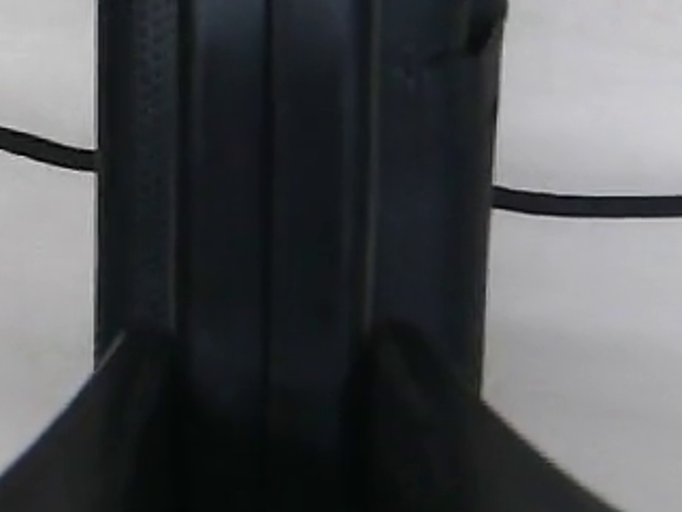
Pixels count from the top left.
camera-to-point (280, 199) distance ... 0.10m.
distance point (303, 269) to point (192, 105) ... 0.02m.
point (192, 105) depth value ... 0.10m.
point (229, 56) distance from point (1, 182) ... 0.25m.
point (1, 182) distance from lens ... 0.34m.
